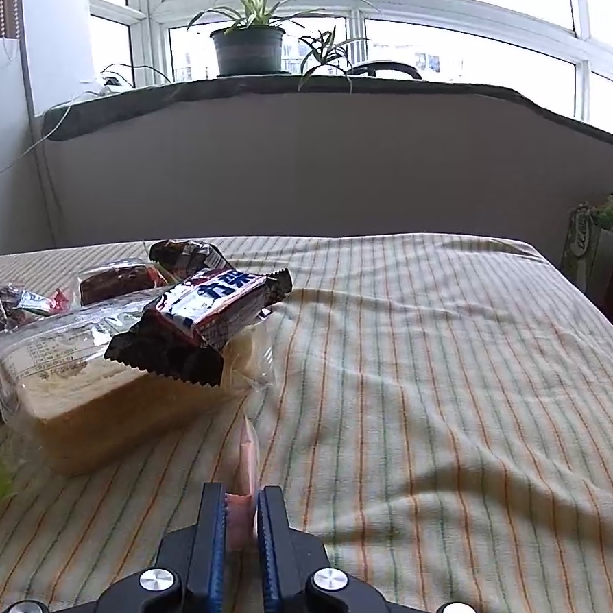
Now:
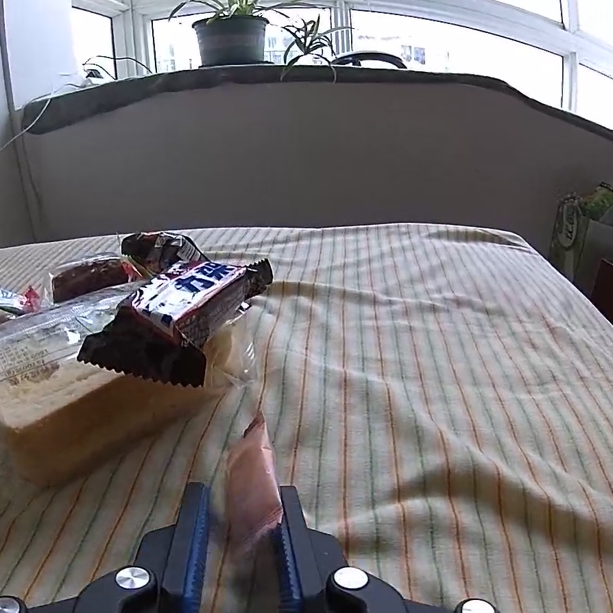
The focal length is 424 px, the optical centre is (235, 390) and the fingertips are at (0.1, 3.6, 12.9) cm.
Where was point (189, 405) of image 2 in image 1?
[211, 403]
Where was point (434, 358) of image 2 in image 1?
[446, 364]
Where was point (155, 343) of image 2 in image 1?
[176, 346]
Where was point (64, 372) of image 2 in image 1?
[91, 369]
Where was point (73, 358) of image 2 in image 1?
[100, 356]
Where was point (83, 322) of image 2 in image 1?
[111, 323]
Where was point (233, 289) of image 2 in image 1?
[253, 296]
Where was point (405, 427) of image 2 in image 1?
[418, 427]
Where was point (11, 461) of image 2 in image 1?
[38, 451]
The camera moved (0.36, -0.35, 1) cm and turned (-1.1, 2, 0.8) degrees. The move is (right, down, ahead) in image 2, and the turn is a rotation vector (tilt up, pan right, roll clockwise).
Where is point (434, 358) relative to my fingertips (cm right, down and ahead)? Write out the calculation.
In image 1: (446, 364)
Lens distortion: too large to triangulate
Estimated depth ≈ 18.8 cm
Right of the camera ≈ 9.6 cm
Down from the camera ≈ -1.5 cm
From the fingertips = (right, down, depth) - fingertips = (9.6, -1.5, 18.8) - (0.1, 3.6, 12.9) = (9.5, -5.1, 5.9) cm
Between the fingers? no
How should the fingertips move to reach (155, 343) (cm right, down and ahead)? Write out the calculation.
In image 1: (176, 346)
Lens distortion: too large to triangulate
Estimated depth ≈ 12.0 cm
Right of the camera = (x - centre x) × depth / focal length = (155 - 235) × 12.0 / 424 = -2.3 cm
Down from the camera = (y - centre y) × depth / focal length = (343 - 390) × 12.0 / 424 = -1.3 cm
From the fingertips = (right, down, depth) - fingertips = (-2.3, -1.3, 12.0) - (0.1, 3.6, 12.9) = (-2.4, -4.9, -0.9) cm
Between the fingers? no
